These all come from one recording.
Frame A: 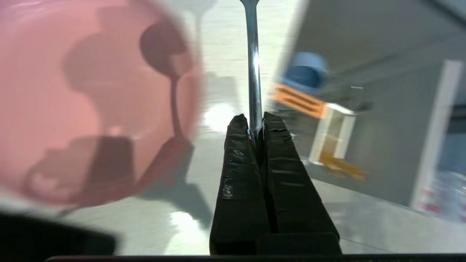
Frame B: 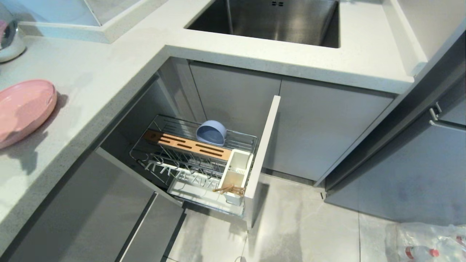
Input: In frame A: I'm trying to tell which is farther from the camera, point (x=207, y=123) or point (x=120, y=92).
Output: Point (x=207, y=123)
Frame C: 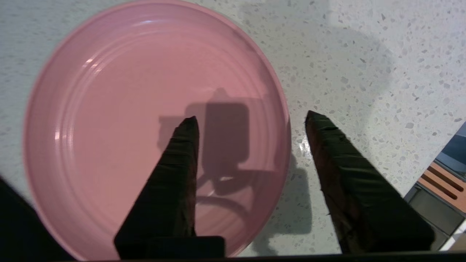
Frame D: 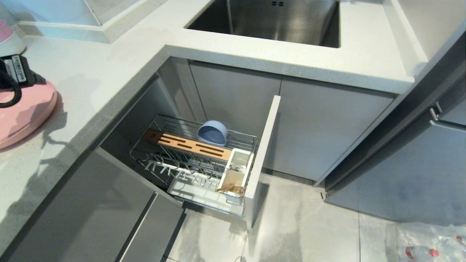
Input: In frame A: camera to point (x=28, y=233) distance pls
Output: 20.8cm
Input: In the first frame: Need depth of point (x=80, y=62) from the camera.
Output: 21.3cm
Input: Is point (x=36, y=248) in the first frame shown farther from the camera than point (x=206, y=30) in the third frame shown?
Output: Yes
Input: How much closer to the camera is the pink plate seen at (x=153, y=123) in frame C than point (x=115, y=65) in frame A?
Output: 3.2cm
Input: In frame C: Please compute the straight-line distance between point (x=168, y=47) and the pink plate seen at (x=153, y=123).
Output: 6.1cm
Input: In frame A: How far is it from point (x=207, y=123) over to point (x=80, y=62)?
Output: 13.1cm
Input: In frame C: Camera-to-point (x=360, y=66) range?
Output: 17.3cm
